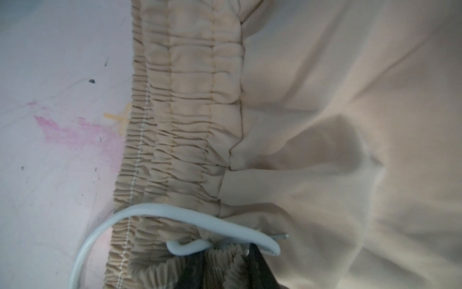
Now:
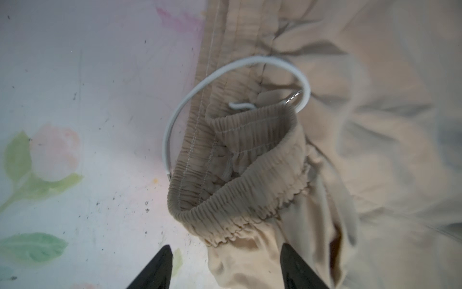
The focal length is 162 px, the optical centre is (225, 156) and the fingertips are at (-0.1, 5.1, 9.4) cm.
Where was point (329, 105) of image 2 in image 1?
[321, 250]
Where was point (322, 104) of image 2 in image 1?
[308, 246]
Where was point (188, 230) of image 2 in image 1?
out of view
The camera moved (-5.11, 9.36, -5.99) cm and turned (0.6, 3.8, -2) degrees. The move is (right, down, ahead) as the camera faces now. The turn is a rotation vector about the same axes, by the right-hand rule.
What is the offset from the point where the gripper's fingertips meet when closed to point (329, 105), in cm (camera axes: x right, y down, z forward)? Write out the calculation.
Same point in image 1: (321, 250)
Lens distortion: small
With the camera's turn undone = (321, 250) rotated by (-0.6, -3.8, 2) degrees = (304, 252)
Disparity in y = 252 - 105 = 147 px
Pixels from centre = 252 - 156 = 96 px
Depth = (focal length * move down - pixels from centre * move ahead) / disparity = (162 * 9.36 - 96 * (-5.99)) / 147 = (1516.32 - (-575.04)) / 147 = 2091.36 / 147 = 14.2 cm
Right of the camera ~ 9.2 cm
Down from the camera ~ -4.3 cm
From the fingertips = (right, down, depth) - fingertips = (9.2, -4.3, 14.2) - (-0.1, 5.1, 9.4) = (9.3, -9.4, 4.8) cm
Is that point where the fingertips would close? no
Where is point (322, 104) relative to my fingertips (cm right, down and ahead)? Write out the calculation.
Same point in image 1: (308, 246)
Lens distortion: small
With the camera's turn undone = (308, 246) rotated by (-0.6, -3.8, 2) degrees = (292, 248)
Disparity in y = 248 - 104 = 144 px
Pixels from centre = 248 - 156 = 92 px
Depth = (focal length * move down - pixels from centre * move ahead) / disparity = (162 * 9.36 - 92 * (-5.99)) / 144 = (1516.32 - (-551.08)) / 144 = 2067.4 / 144 = 14.4 cm
Right of the camera ~ 8.7 cm
Down from the camera ~ -4.3 cm
From the fingertips = (right, down, depth) - fingertips = (8.7, -4.3, 14.4) - (-0.1, 5.1, 9.4) = (8.8, -9.4, 5.0) cm
Is that point where the fingertips would close? no
